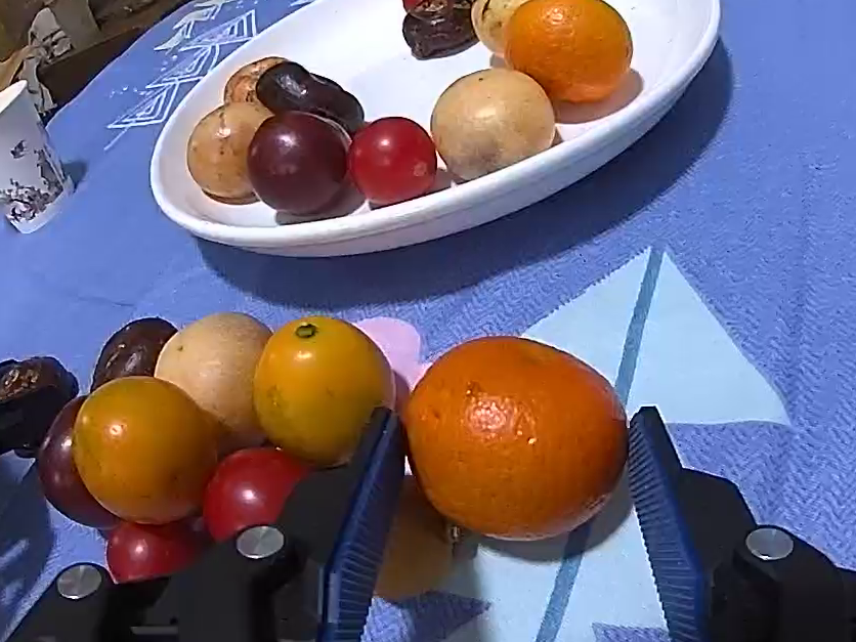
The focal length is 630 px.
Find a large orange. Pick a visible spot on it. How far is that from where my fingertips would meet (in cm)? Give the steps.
Where the fingertips would meet: at (524, 439), depth ≈ 12.9 cm
Large orange: at (516, 436), depth ≈ 11.2 cm
Forward = object depth − fingertip depth = 11.2 − 12.9 = -1.7 cm
Right of the fingertips ≈ -0.2 cm
Down from the fingertips ≈ -0.5 cm
Distance = √(forward² + right² + down²) = √((-1.7)² + (-0.2)² + (-0.5)²) = 1.8 cm
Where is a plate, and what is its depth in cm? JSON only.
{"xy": [346, 35], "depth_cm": 34.1}
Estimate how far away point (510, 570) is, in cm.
13.0
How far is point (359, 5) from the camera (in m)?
0.347
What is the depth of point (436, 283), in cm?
19.9
